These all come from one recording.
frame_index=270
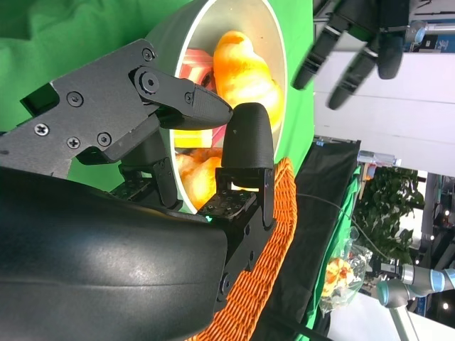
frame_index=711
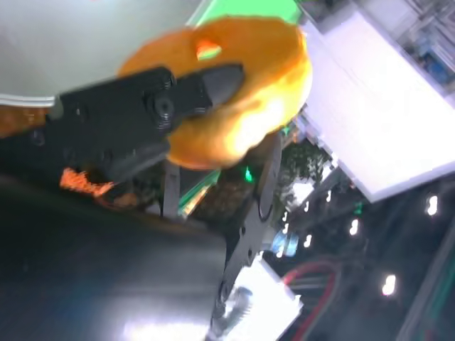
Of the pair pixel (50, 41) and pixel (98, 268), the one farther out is pixel (50, 41).
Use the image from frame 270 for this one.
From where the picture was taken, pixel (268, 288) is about 18 in away.
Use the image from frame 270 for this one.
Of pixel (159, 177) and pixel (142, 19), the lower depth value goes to pixel (159, 177).
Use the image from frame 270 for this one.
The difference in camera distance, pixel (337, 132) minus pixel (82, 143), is 103 in.
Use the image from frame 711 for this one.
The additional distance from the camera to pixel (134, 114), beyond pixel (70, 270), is 1 in.
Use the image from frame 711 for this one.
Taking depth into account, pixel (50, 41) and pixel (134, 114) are 9 in apart.
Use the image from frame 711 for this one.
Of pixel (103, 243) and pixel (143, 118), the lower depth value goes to pixel (103, 243).
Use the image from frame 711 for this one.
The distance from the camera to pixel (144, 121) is 3 in.
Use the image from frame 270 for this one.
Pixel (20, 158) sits 3 in from the camera.
